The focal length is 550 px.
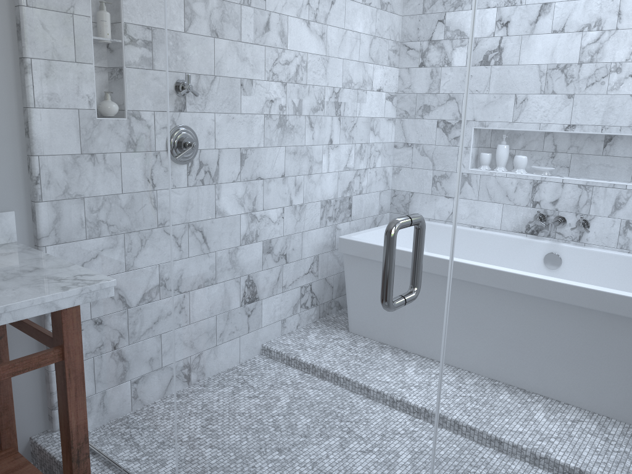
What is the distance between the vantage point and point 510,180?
4.75m

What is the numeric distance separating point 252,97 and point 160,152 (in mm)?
892

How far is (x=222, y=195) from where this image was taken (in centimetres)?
412

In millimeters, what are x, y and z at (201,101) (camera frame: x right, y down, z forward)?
(-901, -1066, 4307)

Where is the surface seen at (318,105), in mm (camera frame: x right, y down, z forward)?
(19, -1136, 4720)

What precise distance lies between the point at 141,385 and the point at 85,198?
1.44 metres

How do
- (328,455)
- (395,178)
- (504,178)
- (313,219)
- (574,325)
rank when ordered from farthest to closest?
(395,178) > (504,178) > (313,219) > (574,325) > (328,455)

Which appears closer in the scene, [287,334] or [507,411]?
[507,411]

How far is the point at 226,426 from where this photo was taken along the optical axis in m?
3.28

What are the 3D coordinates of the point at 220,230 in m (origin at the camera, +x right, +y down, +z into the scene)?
(-0.71, -0.05, 4.03)

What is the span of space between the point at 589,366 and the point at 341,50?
3268 millimetres

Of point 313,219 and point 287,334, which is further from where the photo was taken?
point 313,219

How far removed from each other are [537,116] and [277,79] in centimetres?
228

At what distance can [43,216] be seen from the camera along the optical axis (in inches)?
76.7

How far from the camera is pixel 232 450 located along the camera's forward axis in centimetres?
312

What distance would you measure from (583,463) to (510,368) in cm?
73

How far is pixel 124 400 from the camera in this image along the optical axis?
12.4ft

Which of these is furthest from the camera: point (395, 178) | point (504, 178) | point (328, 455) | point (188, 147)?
point (395, 178)

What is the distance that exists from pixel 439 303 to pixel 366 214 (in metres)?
1.21

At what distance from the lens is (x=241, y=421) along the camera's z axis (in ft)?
10.8

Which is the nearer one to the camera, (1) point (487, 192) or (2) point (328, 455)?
(2) point (328, 455)

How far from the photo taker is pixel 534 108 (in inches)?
189

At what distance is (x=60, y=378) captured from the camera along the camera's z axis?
1.53m
